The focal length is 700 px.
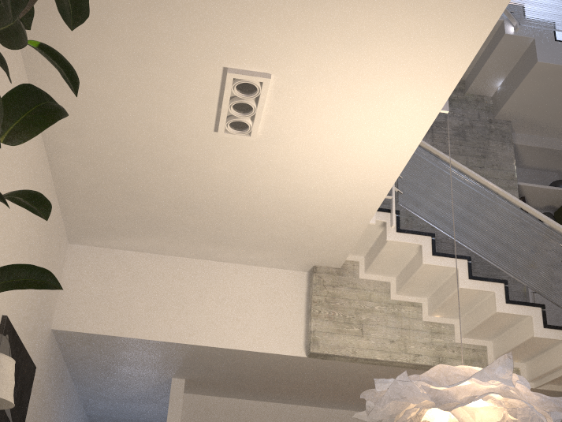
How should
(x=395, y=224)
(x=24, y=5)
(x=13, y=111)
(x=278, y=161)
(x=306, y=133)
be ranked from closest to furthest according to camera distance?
(x=24, y=5), (x=13, y=111), (x=306, y=133), (x=278, y=161), (x=395, y=224)

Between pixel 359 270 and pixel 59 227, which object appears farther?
pixel 359 270

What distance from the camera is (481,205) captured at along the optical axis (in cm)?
592

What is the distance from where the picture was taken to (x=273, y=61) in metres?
3.97

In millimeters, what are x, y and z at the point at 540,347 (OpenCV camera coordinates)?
(2152, 1136, 5871)

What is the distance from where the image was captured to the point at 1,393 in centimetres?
298

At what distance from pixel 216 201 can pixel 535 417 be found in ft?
9.29

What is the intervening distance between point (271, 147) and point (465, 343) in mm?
2806

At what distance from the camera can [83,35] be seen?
12.6 feet

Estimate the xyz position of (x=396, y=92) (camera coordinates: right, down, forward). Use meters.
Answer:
(0.67, -0.69, 4.17)

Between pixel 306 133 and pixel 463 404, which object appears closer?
pixel 463 404

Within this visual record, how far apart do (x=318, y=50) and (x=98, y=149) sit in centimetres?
183

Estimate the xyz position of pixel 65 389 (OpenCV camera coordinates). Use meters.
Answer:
(-2.23, 1.84, 7.02)

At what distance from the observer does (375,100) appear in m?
4.24

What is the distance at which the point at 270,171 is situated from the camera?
16.4ft

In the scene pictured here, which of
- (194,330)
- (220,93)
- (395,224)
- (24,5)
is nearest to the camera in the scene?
(24,5)

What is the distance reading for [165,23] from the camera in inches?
147

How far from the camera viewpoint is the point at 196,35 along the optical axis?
12.5ft

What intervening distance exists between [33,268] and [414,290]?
501 cm

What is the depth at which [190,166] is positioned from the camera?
4991 mm

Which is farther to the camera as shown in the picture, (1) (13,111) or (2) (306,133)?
(2) (306,133)

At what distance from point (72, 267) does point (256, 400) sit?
278 centimetres

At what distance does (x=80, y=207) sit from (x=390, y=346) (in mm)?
2928
